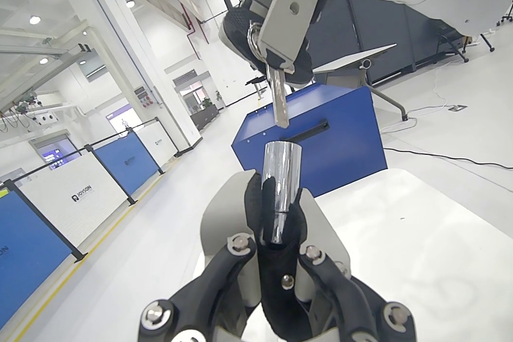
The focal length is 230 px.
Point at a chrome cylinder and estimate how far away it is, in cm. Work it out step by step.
Pixel: (280, 187)
Opposite edges: (277, 241), (283, 141)
Span in pixels = √((283 − 277)² + (241 − 141)²) = 100 px
Actual span ≈ 5.0 cm
Distance = focal length × actual span ÷ span in pixels = 230 × 5.0 ÷ 100 = 11.5 cm
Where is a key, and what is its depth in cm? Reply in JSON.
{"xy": [277, 101], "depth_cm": 12.5}
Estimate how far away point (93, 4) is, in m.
3.80
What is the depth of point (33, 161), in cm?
440.0
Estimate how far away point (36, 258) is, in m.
2.33
